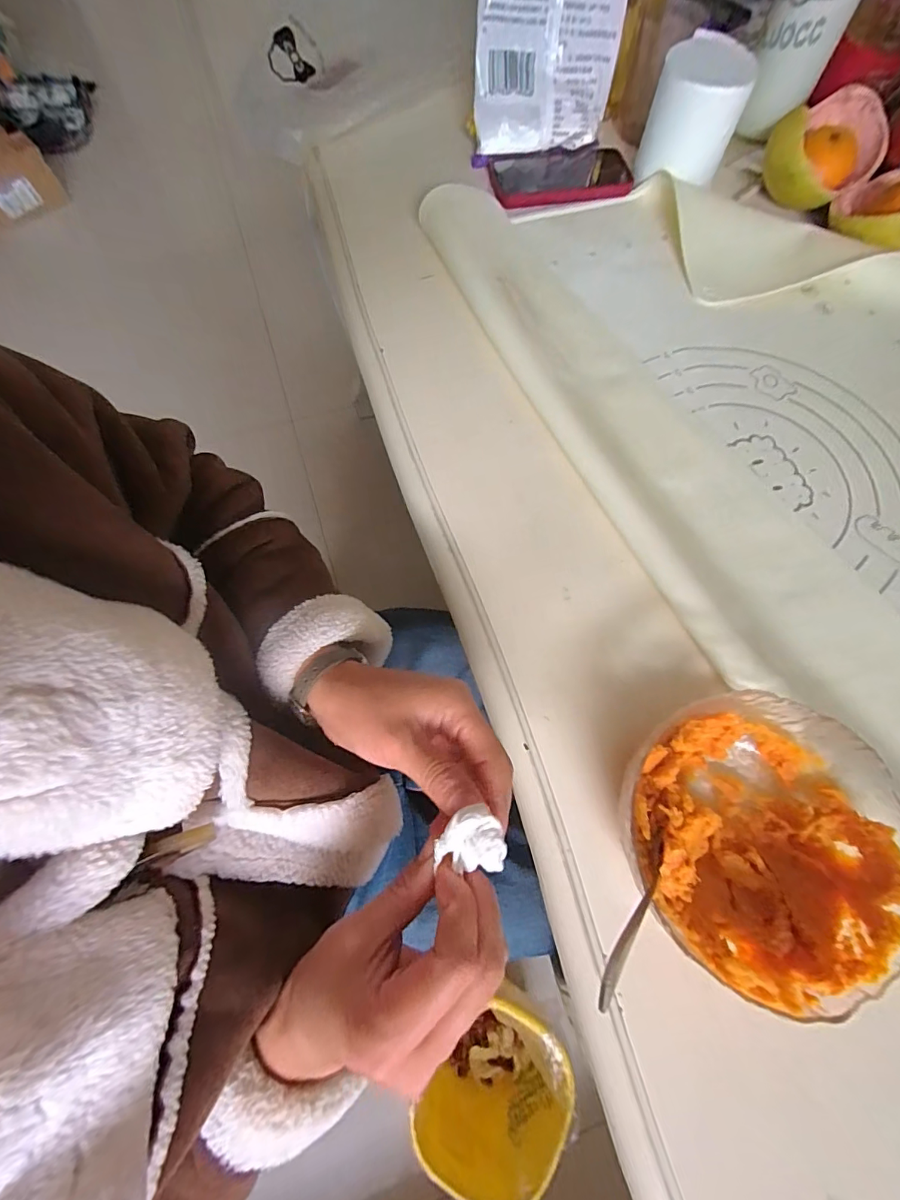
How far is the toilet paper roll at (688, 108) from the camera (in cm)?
50.4
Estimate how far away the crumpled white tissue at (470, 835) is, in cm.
21.6
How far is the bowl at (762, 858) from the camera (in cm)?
28.0
